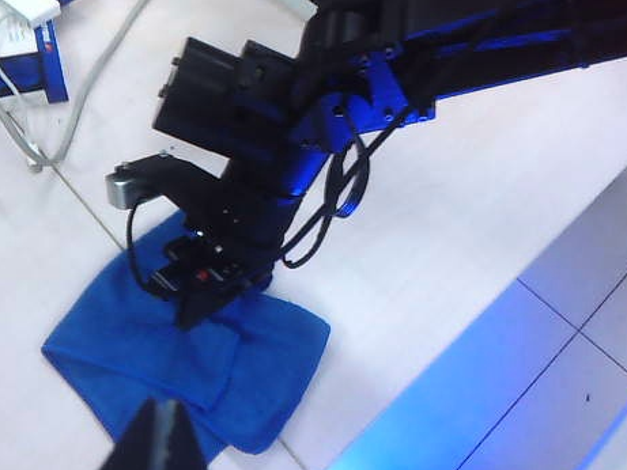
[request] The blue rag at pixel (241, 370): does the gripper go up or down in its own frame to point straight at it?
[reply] down
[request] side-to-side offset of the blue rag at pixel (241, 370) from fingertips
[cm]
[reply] 2.0 right
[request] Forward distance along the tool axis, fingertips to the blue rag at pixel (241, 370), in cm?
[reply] 26.8
